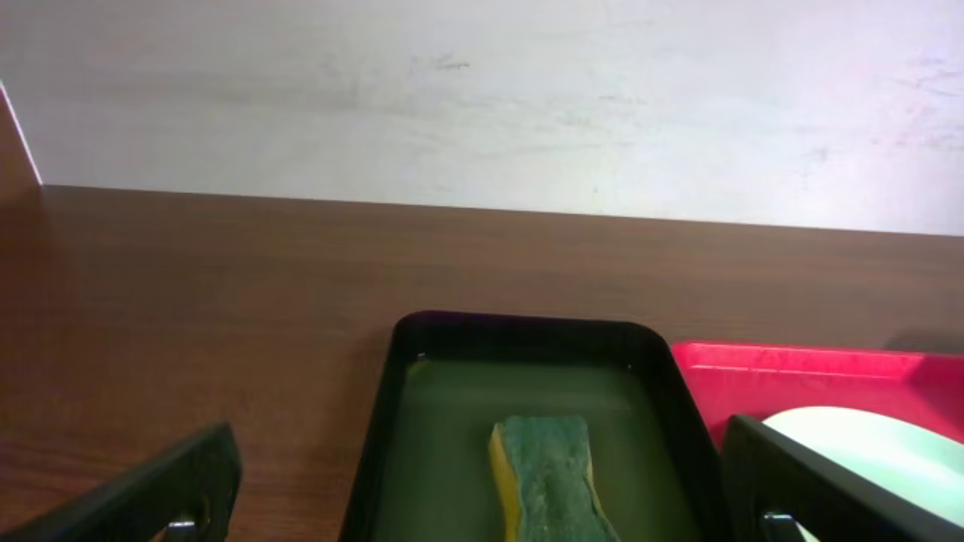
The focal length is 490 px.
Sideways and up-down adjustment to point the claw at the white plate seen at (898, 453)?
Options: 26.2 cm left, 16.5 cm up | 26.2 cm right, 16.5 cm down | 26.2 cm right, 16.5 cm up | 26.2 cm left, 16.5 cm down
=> 26.2 cm right, 16.5 cm down
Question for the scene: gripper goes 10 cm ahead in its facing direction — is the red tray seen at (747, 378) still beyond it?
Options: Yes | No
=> Yes
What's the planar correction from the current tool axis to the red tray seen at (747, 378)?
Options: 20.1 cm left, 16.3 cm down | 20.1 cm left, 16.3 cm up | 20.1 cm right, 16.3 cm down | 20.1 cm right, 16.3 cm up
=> 20.1 cm right, 16.3 cm down
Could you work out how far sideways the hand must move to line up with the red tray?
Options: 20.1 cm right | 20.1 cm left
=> 20.1 cm right
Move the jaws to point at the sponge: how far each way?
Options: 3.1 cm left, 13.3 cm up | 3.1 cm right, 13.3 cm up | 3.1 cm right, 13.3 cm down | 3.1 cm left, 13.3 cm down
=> 3.1 cm right, 13.3 cm down
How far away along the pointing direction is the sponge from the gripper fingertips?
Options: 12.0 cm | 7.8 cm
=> 12.0 cm
